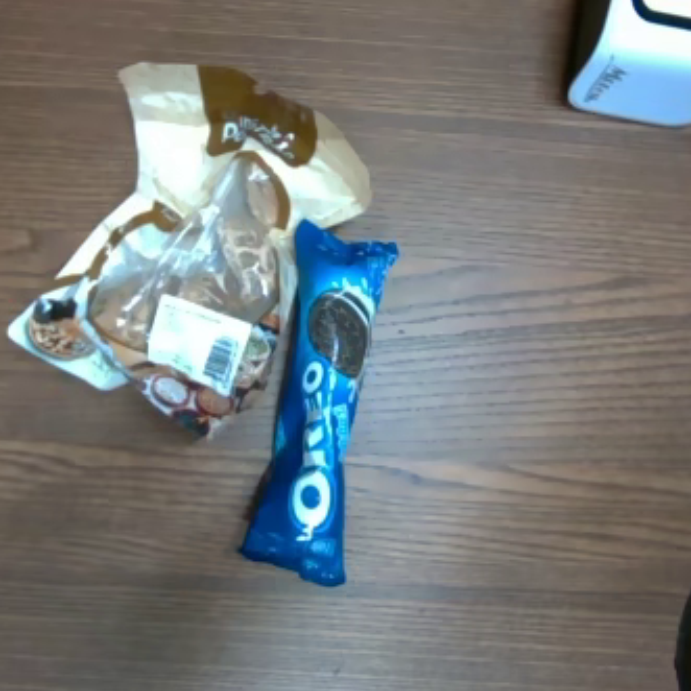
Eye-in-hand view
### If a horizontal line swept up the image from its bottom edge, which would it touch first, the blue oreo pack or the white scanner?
the blue oreo pack

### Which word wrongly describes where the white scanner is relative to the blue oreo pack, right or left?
left

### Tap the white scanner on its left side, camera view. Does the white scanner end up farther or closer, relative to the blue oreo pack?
farther

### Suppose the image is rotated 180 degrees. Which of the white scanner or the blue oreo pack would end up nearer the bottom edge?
the white scanner

